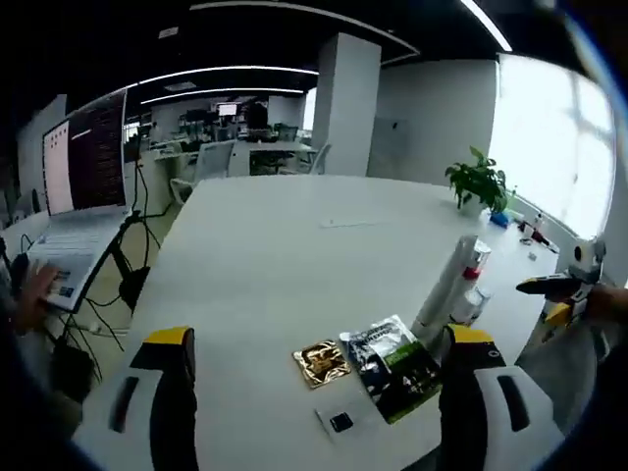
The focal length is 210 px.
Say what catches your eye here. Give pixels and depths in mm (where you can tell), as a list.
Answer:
- small clear packet [339,422]
- table [265,265]: 424 mm
- gold sachet [322,362]: 249 mm
- green-black sachet [394,366]: 239 mm

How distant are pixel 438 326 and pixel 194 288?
431 millimetres

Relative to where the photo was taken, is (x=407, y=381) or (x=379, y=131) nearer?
(x=407, y=381)

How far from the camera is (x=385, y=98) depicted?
322.9 centimetres

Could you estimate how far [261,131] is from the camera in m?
3.156

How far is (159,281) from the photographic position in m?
0.328

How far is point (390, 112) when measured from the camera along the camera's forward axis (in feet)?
10.552

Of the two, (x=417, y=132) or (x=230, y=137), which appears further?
(x=230, y=137)

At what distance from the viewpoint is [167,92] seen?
323.1 centimetres

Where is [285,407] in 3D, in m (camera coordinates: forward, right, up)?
(0.184, -0.040, -0.208)

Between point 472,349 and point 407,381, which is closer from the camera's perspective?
point 472,349

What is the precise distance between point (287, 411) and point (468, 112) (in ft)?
10.521

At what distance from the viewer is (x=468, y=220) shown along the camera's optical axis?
2.790ft

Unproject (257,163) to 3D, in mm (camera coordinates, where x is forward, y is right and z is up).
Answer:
(3155, -990, 1171)

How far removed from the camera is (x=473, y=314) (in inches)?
8.56

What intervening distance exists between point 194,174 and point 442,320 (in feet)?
5.872

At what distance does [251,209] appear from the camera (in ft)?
2.185

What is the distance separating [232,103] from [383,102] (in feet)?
11.165
